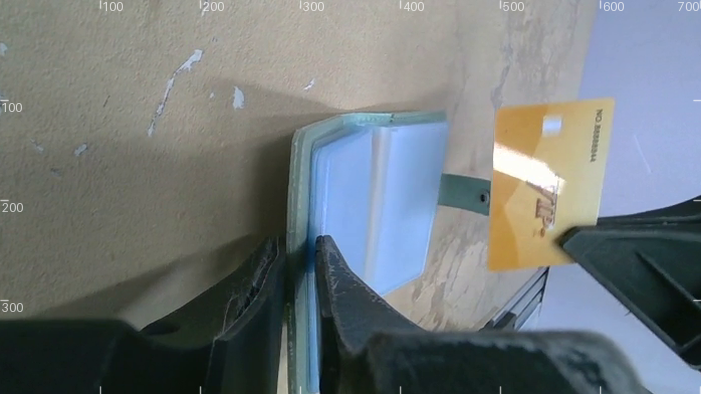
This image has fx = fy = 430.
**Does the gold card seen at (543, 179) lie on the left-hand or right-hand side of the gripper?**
right

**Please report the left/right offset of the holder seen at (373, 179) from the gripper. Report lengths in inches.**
1.2 inches right

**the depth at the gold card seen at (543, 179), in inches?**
roughly 7.8 inches

